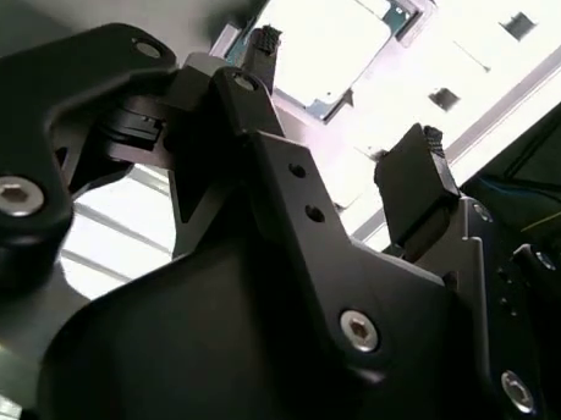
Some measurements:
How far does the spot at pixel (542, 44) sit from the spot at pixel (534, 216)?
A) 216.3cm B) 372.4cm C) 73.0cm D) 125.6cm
D)
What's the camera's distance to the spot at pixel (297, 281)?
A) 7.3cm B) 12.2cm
A)
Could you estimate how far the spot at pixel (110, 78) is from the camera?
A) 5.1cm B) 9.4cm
B)
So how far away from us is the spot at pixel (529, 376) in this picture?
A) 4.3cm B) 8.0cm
B)
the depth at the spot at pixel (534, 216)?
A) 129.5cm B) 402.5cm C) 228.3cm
A)
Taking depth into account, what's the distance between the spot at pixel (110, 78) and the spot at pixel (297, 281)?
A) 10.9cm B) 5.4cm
B)
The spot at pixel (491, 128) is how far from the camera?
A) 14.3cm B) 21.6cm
B)
